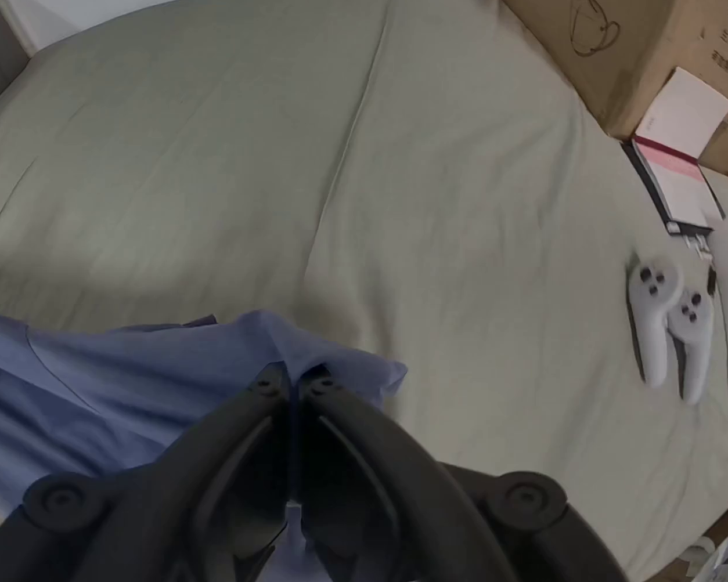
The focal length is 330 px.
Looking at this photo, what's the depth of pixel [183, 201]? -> 11.6 inches
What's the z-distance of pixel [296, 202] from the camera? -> 11.9 inches
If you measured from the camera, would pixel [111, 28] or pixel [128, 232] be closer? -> Pixel [128, 232]
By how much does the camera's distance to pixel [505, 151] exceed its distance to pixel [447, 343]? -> 3.2 inches
